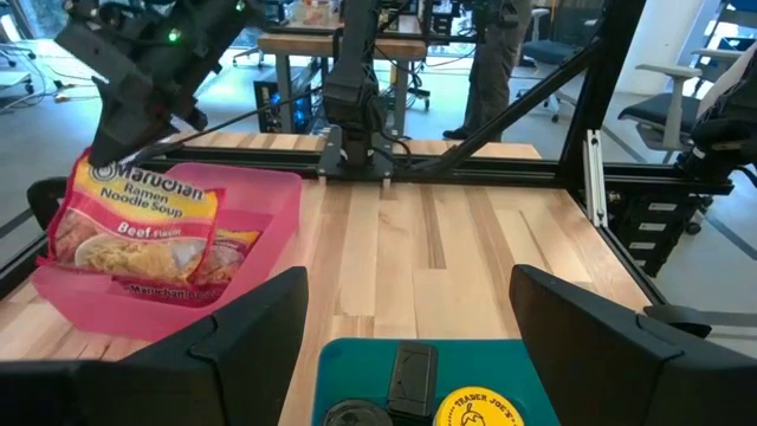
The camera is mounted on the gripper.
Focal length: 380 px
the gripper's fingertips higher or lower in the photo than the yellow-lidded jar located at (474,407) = higher
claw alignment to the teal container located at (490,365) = right by 8 cm and down by 17 cm
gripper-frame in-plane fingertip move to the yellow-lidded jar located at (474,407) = right by 4 cm and down by 12 cm
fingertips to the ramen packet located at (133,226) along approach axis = 23 cm
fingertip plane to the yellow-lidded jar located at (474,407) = 7 cm
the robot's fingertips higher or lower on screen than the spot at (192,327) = higher
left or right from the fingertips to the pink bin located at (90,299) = left
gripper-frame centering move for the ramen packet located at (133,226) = left by 24 cm and down by 7 cm
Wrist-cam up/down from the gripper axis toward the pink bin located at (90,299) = down
